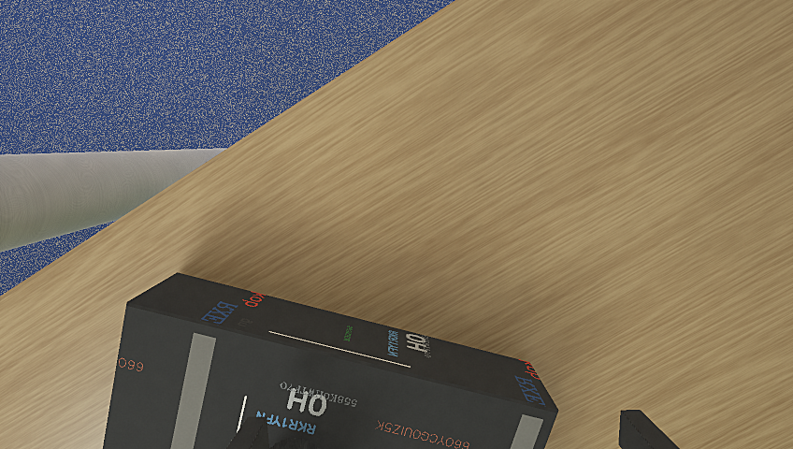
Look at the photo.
Operator question: is the box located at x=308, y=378 to the gripper's left in this view? -> yes
Looking at this frame, how far are the fingertips from point x=515, y=385? -> around 39 millimetres
Left or right: where is point x=24, y=364 relative to the jaws? -> left
How far am I from point x=442, y=389, measured at the fingertips? -> around 16 millimetres
remaining end effector advance to the box? -> around 14 millimetres
What forward advance puts the fingertips level with point x=24, y=364? -> around 48 millimetres
